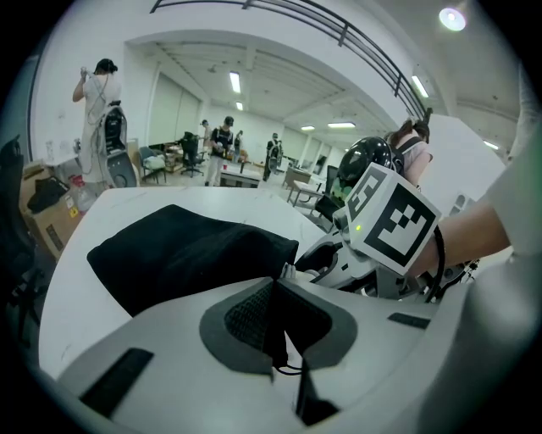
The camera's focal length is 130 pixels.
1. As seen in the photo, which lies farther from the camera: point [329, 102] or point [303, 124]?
point [303, 124]
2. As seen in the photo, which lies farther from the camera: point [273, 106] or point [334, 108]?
point [273, 106]
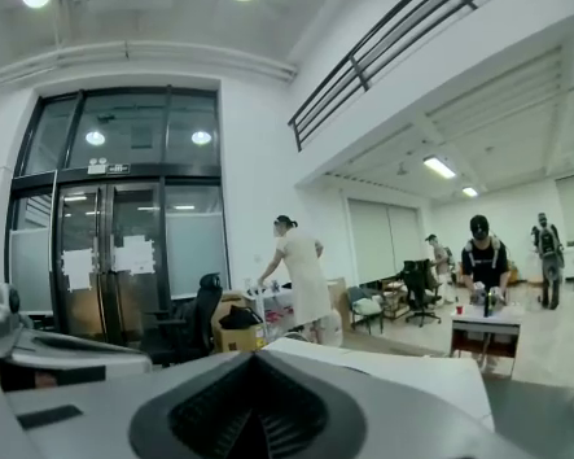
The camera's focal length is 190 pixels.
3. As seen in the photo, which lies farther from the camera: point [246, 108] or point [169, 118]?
point [246, 108]
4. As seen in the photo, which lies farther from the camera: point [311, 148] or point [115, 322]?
point [311, 148]
